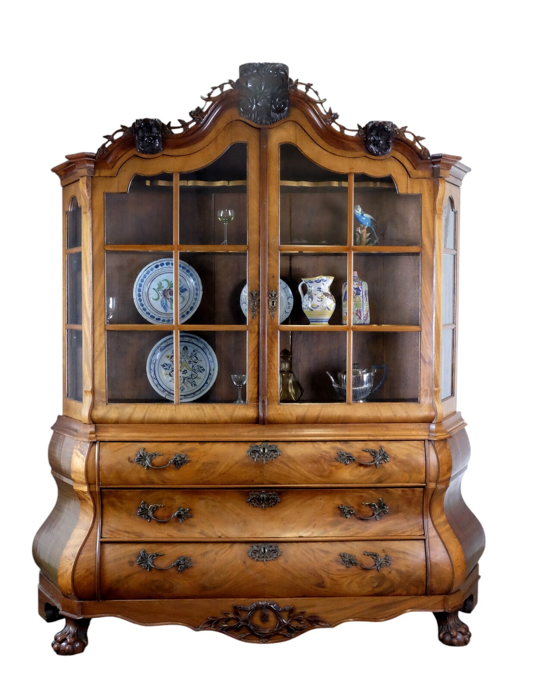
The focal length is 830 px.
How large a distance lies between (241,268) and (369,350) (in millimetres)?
627

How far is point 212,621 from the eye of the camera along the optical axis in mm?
3230

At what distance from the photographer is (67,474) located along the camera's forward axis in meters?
3.32

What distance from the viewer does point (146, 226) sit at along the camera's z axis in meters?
3.33

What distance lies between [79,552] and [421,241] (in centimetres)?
182

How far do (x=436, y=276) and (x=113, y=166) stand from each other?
1352mm

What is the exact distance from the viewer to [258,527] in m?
3.23

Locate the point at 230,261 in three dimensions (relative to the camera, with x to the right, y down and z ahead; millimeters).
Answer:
(-166, -338, 3348)

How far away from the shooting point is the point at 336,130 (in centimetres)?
325

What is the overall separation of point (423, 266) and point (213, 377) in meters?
0.96

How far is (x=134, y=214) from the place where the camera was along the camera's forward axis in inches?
131

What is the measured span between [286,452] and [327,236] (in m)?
0.89

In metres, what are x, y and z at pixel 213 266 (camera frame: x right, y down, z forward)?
(-0.23, -0.32, 3.38)

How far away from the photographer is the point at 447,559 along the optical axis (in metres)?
3.25

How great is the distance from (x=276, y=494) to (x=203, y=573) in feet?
1.36

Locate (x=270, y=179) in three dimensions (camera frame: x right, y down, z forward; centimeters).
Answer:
(0, -65, 325)

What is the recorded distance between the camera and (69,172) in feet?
11.1

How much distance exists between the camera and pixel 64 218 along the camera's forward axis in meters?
3.49
